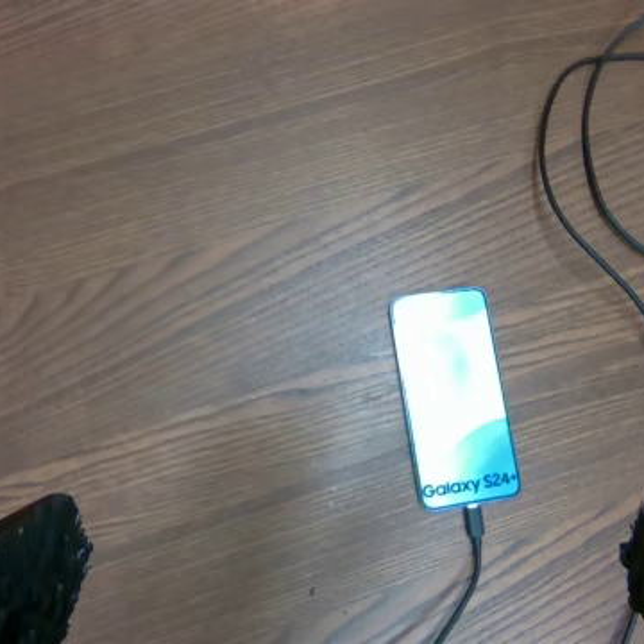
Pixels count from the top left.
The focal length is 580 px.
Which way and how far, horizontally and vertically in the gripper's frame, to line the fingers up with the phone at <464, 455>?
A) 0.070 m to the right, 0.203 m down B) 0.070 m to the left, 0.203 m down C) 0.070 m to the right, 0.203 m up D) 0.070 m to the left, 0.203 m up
A)
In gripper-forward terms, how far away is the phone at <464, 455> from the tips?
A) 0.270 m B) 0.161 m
A)
